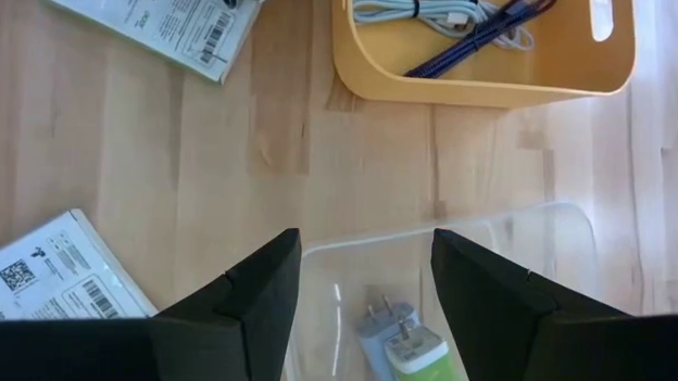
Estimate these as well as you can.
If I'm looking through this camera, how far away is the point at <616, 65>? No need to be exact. 240 mm
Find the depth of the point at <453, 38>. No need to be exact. 286 mm
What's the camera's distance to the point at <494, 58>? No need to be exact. 297 mm
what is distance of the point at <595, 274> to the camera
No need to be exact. 313 mm
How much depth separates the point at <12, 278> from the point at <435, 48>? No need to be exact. 82 mm
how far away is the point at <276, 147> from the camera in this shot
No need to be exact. 258 mm
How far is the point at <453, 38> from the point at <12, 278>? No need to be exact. 342 mm
